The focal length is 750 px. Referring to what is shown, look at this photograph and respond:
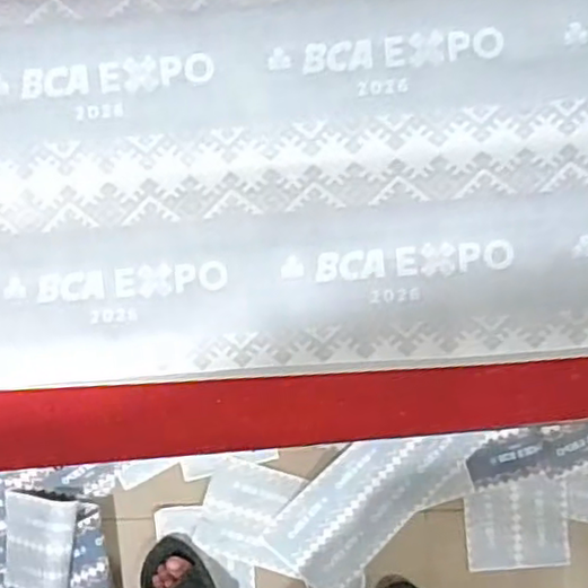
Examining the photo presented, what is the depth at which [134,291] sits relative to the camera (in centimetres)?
27.7

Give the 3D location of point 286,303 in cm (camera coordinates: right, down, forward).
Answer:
(-0.4, 0.5, 27.7)

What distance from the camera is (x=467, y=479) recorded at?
109.2 centimetres

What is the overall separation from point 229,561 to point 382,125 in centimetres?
93.2

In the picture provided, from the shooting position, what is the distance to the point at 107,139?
0.284 m

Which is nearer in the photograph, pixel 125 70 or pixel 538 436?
pixel 125 70

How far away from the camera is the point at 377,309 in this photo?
277 millimetres

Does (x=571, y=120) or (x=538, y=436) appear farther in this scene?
(x=538, y=436)

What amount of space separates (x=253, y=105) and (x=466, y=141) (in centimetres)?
7.8

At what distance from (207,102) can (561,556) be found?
1026mm

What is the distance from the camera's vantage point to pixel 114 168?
0.284 meters

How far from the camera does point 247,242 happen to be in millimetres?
279

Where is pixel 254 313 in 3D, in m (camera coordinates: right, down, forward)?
(-0.015, 0.009, 0.276)

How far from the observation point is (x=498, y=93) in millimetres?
287

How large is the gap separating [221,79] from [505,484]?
945 millimetres

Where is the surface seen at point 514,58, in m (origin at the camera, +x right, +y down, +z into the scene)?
(0.077, -0.081, 0.288)

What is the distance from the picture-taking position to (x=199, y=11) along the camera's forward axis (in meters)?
0.288

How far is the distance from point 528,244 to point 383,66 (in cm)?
8.3

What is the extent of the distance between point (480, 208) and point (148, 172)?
12.2 cm

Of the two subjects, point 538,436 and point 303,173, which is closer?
point 303,173

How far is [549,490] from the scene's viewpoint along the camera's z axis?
1.091m
